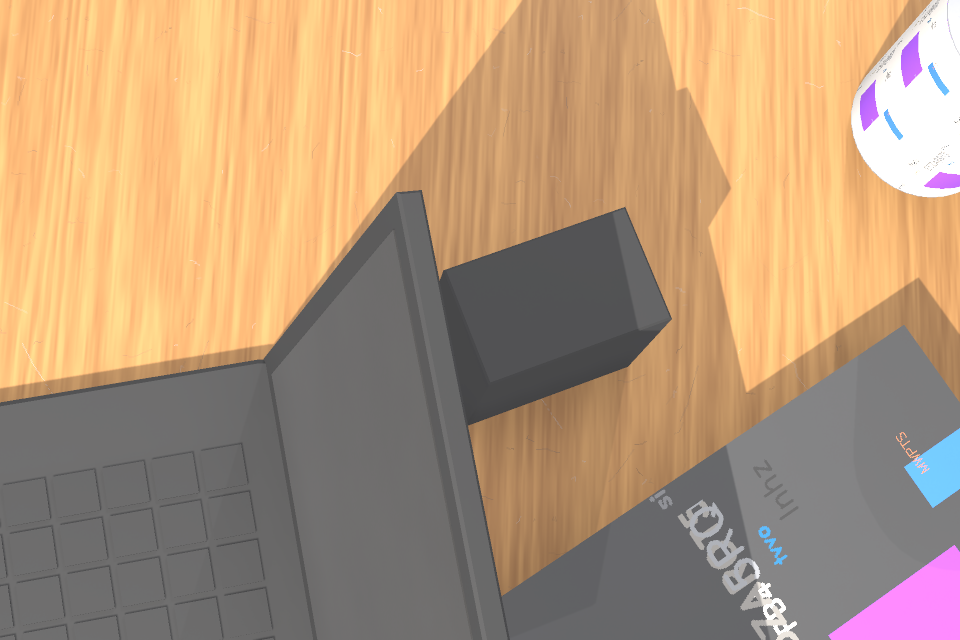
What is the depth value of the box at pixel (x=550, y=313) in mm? 641 mm.
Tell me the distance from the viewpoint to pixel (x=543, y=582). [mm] Depth: 671 mm.
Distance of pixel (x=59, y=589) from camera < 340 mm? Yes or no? No
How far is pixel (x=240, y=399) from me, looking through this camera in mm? Its depth is about 695 mm.
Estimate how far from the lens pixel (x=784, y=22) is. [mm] 773 mm.
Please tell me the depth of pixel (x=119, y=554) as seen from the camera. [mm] Close to 675 mm.
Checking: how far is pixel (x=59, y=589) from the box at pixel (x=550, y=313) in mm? Close to 215 mm.
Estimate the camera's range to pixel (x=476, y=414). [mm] Its depth is about 692 mm.
